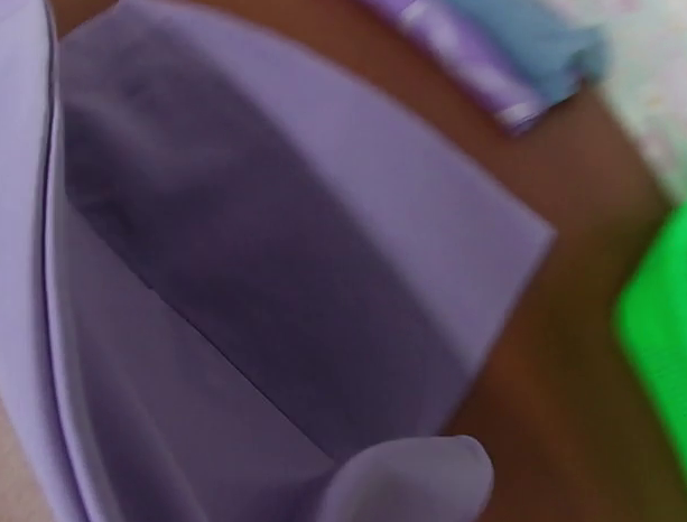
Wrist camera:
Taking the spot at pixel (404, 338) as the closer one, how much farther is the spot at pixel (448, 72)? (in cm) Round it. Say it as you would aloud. eight centimetres
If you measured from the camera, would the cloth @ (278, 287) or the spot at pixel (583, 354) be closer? the cloth @ (278, 287)
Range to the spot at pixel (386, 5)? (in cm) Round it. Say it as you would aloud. thirty-five centimetres
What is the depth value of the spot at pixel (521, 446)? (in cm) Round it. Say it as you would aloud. twenty-nine centimetres
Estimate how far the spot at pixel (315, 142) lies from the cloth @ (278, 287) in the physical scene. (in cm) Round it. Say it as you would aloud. ten centimetres
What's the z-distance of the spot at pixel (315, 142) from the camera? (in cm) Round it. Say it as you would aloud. thirty-one centimetres
